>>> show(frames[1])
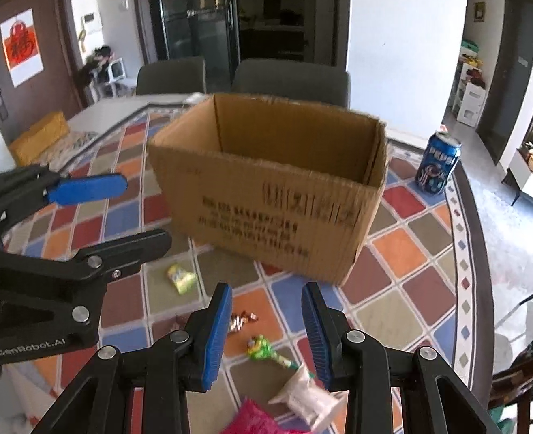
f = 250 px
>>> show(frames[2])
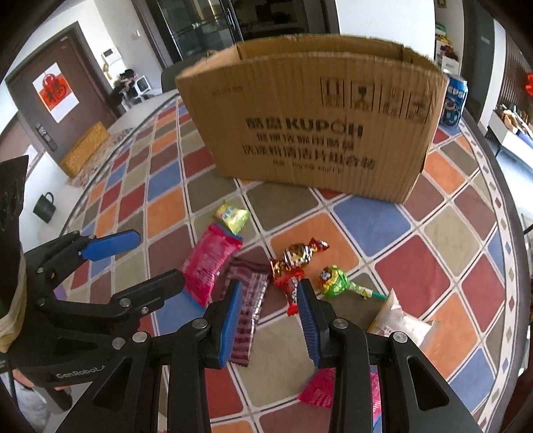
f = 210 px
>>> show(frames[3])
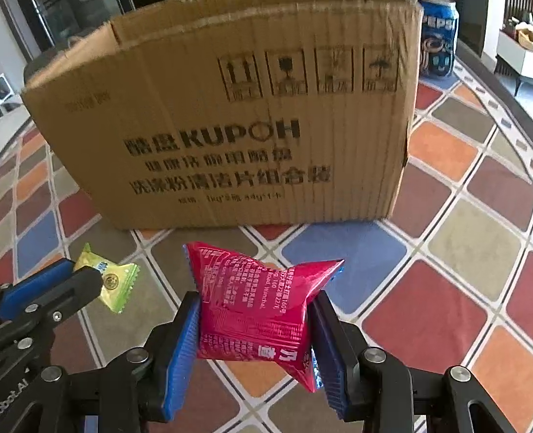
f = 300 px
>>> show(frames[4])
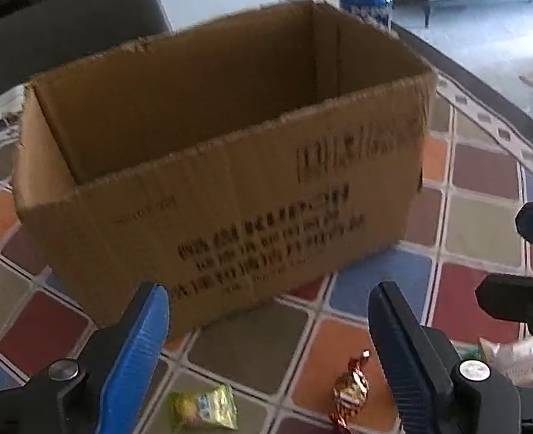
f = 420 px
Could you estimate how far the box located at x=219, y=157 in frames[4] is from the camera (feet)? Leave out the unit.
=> 0.6
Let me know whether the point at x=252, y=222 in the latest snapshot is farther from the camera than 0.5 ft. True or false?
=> True
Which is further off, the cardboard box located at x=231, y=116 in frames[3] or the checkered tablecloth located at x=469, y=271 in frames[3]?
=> checkered tablecloth
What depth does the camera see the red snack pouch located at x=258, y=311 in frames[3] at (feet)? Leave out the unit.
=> 0.3
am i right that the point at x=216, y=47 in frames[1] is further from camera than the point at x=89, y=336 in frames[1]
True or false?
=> True
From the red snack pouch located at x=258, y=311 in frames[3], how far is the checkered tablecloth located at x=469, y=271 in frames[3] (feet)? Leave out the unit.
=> 0.5
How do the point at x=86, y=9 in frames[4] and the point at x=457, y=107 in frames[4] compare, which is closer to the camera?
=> point at x=457, y=107 in frames[4]
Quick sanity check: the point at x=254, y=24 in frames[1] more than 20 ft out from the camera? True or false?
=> False
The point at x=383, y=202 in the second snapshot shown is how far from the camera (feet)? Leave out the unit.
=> 0.7
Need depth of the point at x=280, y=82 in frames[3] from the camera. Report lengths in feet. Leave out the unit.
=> 0.4
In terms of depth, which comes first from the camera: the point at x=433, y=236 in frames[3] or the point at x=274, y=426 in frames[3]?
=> point at x=274, y=426 in frames[3]
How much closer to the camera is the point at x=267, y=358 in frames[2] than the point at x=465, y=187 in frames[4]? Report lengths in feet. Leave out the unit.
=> 0.6
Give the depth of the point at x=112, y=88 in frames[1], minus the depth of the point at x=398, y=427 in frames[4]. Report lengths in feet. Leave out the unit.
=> 4.6
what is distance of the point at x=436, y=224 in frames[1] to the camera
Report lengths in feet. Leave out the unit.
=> 1.1
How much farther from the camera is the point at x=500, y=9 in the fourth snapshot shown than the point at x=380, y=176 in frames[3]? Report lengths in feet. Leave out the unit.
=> 7.0
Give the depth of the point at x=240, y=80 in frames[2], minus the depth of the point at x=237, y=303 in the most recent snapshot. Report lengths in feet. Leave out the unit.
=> -0.5
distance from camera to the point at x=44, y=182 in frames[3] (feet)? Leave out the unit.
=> 1.1
